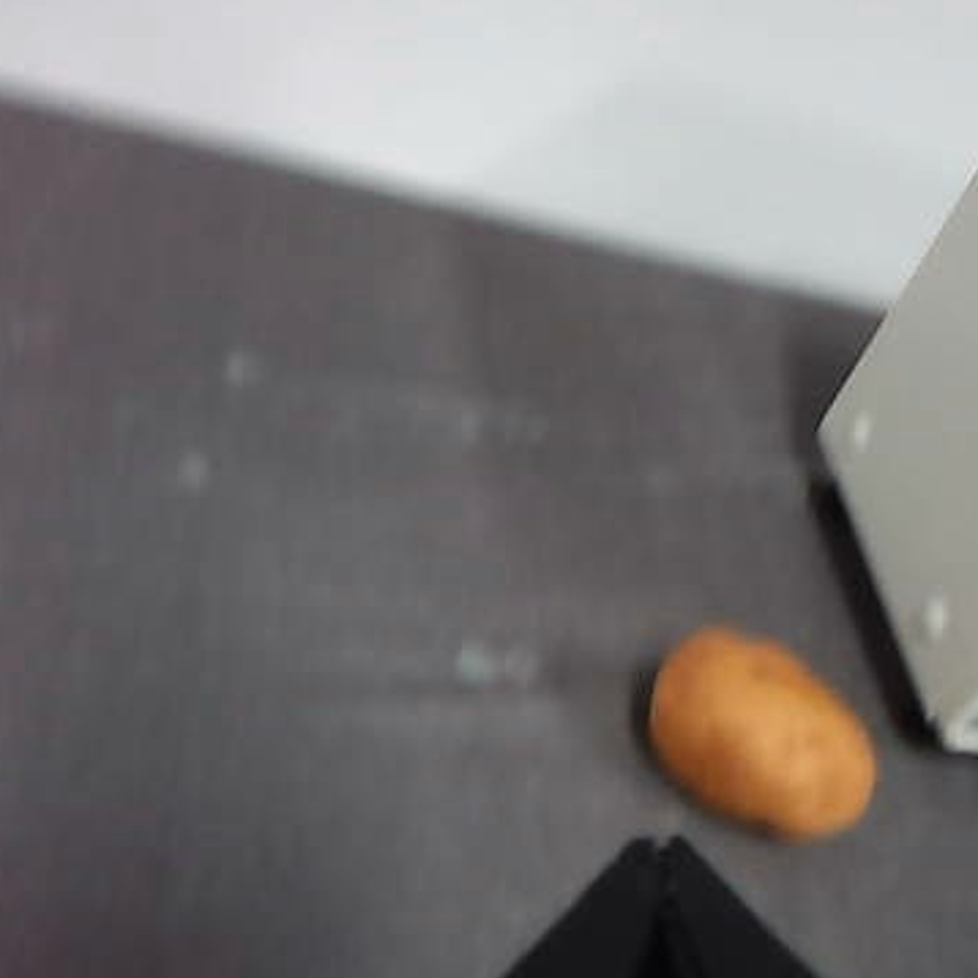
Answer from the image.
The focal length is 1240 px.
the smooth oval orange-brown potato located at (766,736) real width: 9.1 cm
